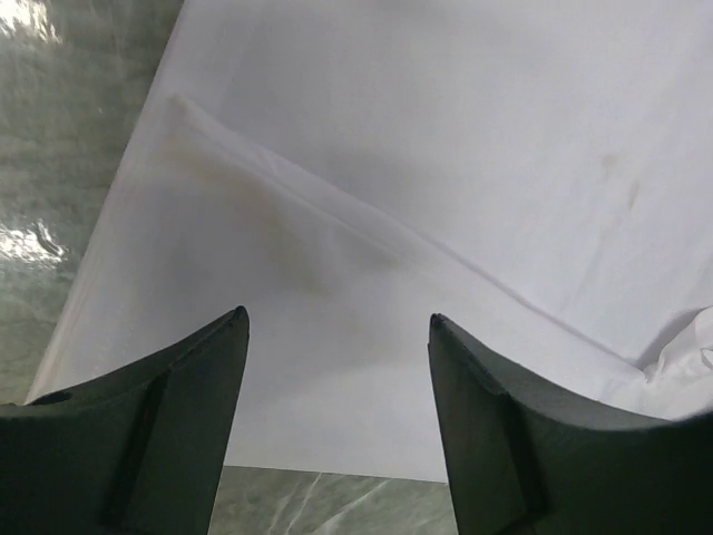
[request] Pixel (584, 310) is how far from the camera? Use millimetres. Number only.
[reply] 274
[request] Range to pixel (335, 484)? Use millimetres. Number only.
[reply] 240
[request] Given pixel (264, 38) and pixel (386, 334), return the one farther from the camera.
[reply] pixel (386, 334)
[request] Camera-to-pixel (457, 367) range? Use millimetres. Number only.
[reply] 109
